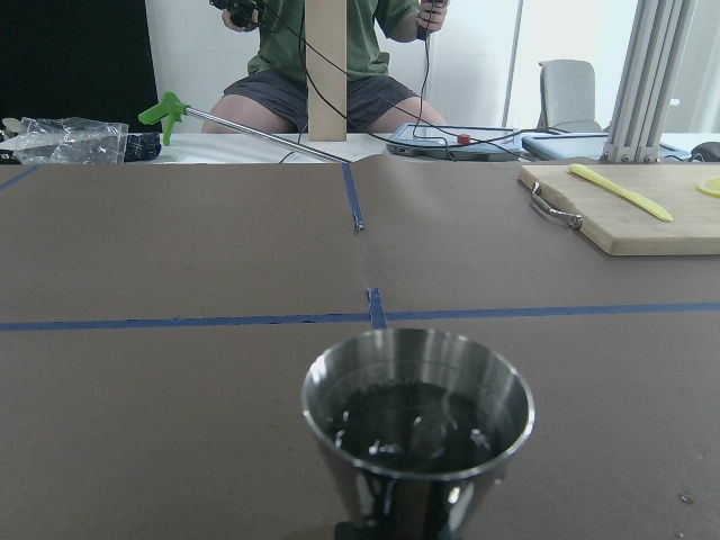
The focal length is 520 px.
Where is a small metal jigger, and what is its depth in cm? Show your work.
Position in the image: (408, 494)
Edges: (314, 434), (529, 434)
Size in the image = 529 - 314 = 215 px
Real size ≈ 5.3 cm
Distance from the camera = focal length · real size / size in the image = 520 · 5.3 / 215 = 12.8 cm
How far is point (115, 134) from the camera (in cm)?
97.0
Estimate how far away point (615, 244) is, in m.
0.450
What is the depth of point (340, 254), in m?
0.453
